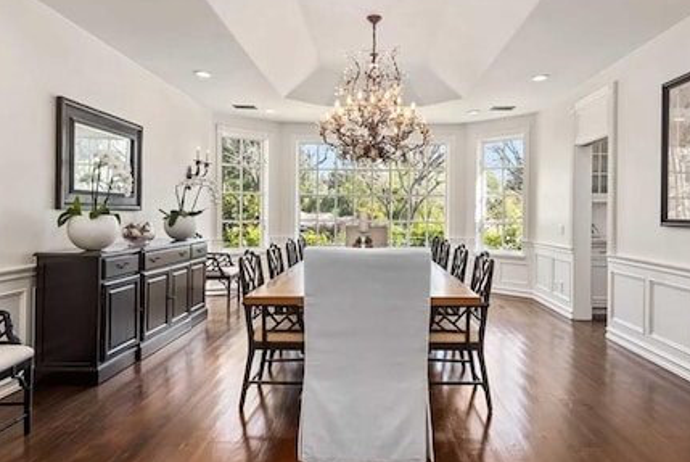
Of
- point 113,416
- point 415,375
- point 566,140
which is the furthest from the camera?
point 566,140

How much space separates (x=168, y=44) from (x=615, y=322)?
4.76m

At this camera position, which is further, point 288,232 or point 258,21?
point 288,232

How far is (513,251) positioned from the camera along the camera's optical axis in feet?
22.9

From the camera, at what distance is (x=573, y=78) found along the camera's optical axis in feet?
16.0

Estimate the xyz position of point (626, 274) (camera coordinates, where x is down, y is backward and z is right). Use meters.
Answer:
(0.39, -4.31, 2.57)

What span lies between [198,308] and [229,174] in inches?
98.7

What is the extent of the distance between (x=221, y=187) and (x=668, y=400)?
5.80 metres

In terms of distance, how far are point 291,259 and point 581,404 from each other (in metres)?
3.08

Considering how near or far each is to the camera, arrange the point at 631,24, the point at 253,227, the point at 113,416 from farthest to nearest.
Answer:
the point at 253,227 > the point at 631,24 > the point at 113,416

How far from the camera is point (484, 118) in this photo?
7.01 m

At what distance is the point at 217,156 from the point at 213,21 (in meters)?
3.40

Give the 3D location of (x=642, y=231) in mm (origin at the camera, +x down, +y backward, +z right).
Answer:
(-2, -4092, 2590)

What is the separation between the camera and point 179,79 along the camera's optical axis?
528 cm

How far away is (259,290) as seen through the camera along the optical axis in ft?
9.50

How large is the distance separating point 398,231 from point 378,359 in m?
5.45

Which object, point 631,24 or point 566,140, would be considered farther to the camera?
point 566,140

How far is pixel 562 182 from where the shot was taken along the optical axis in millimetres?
5807

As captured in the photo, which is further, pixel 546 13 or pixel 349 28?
pixel 349 28

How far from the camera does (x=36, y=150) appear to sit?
3.52m

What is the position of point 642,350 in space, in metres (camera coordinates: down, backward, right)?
(1.01, -4.02, 2.53)

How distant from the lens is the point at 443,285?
302 cm

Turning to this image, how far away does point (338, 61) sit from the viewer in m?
5.93
